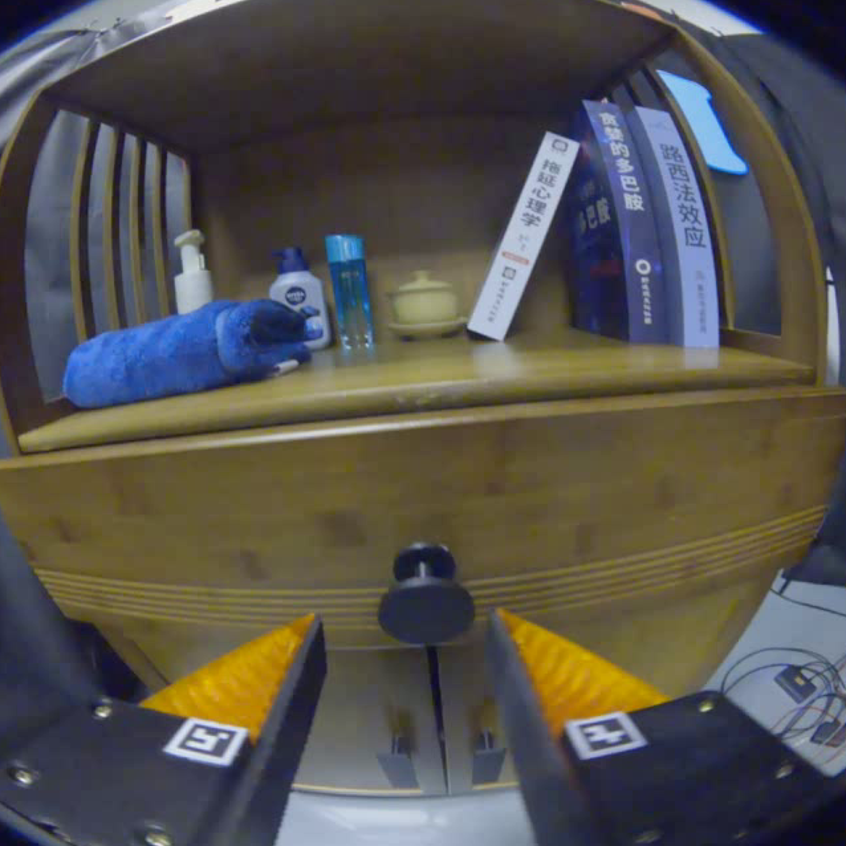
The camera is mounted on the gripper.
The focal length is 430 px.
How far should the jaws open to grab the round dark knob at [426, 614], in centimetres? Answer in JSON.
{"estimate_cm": 3.2}

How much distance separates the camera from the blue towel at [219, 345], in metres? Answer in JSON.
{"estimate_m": 0.241}

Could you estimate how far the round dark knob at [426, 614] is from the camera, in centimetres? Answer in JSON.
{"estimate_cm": 16.0}

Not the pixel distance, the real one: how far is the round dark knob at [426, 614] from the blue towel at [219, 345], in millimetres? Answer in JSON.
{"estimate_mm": 210}

